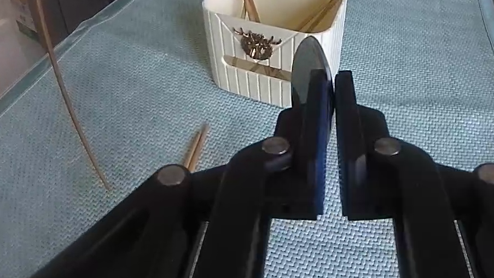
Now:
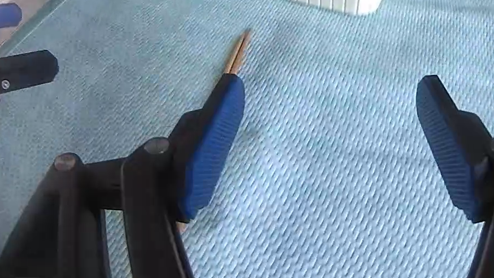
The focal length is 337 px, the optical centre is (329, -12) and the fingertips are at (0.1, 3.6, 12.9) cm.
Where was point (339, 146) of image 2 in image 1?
[283, 237]
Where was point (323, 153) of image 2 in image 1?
[269, 243]
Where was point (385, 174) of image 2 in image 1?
[323, 261]
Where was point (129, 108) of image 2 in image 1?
[103, 192]
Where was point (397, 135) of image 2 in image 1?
[335, 228]
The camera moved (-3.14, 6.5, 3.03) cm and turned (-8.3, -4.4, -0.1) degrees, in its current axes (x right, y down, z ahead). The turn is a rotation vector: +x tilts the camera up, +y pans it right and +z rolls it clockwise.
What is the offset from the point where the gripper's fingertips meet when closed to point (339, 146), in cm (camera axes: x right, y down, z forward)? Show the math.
Same point in image 1: (283, 237)
Lens distortion: too large to triangulate
Depth by eye ≈ 25.8 cm
Right of the camera ≈ 0.9 cm
Down from the camera ≈ 13.1 cm
From the fingertips = (right, down, depth) - fingertips = (0.9, 13.1, 25.8) - (0.1, 3.6, 12.9) = (0.8, 9.5, 12.9) cm
Between the fingers? no
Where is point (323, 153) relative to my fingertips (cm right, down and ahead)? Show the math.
Same point in image 1: (269, 243)
Lens distortion: too large to triangulate
Depth by eye ≈ 25.2 cm
Right of the camera ≈ -0.5 cm
Down from the camera ≈ 13.4 cm
From the fingertips = (right, down, depth) - fingertips = (-0.5, 13.4, 25.2) - (0.1, 3.6, 12.9) = (-0.6, 9.8, 12.3) cm
Between the fingers? no
